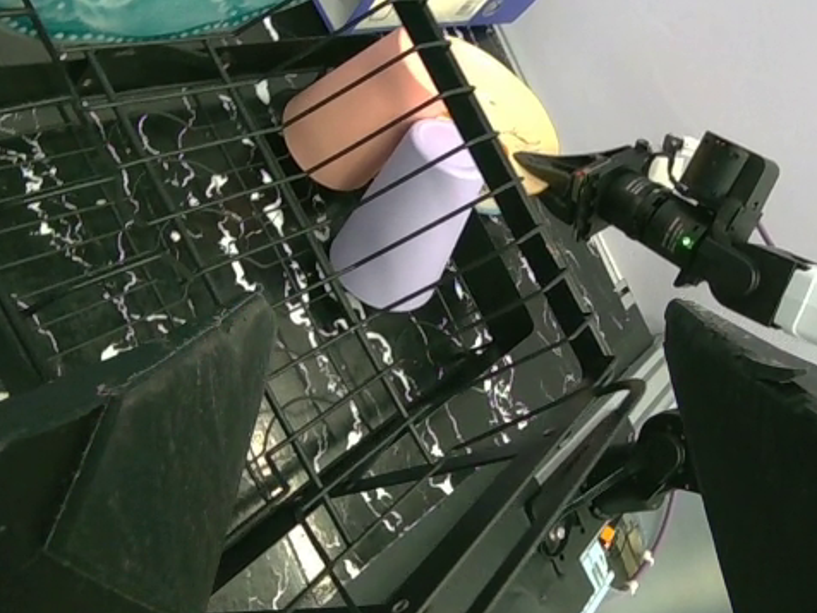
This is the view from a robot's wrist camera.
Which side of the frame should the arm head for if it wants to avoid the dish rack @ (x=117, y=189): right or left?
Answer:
right
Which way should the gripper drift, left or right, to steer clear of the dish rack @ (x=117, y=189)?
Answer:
right
